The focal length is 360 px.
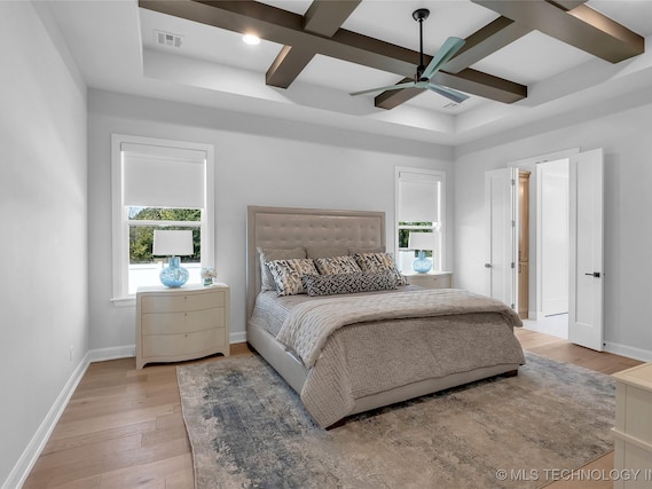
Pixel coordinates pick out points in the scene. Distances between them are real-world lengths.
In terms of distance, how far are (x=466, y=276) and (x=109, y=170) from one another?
4895mm

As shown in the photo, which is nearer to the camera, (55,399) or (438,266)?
(55,399)

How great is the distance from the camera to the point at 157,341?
350cm

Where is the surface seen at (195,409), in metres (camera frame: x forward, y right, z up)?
(2.62, -0.93, -1.18)

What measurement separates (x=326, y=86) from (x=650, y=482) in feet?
13.6

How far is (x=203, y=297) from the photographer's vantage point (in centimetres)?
365

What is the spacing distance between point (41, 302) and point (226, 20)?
2300mm

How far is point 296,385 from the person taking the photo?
269 centimetres

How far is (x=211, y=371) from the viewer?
132 inches

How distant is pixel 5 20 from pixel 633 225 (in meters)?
5.12

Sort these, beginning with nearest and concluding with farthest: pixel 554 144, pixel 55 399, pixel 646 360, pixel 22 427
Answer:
pixel 22 427, pixel 55 399, pixel 646 360, pixel 554 144

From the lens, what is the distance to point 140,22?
2935 millimetres

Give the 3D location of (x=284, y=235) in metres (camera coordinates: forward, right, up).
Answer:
(4.36, -0.49, 0.11)

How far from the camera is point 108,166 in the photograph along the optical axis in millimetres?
3734

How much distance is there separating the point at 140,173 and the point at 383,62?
269cm

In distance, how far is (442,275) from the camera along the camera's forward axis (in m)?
5.20

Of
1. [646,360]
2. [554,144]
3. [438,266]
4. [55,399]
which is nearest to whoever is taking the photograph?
[55,399]

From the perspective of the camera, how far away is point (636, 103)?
11.6 ft

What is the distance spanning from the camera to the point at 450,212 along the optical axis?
5.78m

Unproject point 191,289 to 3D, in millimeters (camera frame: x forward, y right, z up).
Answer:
(3632, -1320, -443)

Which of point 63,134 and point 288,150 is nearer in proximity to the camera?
point 63,134

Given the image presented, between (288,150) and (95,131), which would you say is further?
(288,150)

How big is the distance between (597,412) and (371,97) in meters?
3.84
